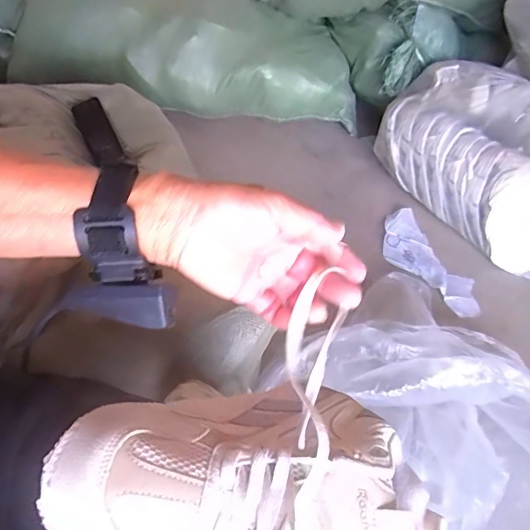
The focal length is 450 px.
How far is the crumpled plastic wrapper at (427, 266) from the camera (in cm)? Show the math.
Edges: (387, 216), (475, 317)
Physical span ≈ 28.5 cm
Span in pixels = √((475 - 387)² + (317 - 216)²) = 134 px
Depth = focal length × physical span / span in pixels = 450 × 28.5 / 134 = 95.7 cm
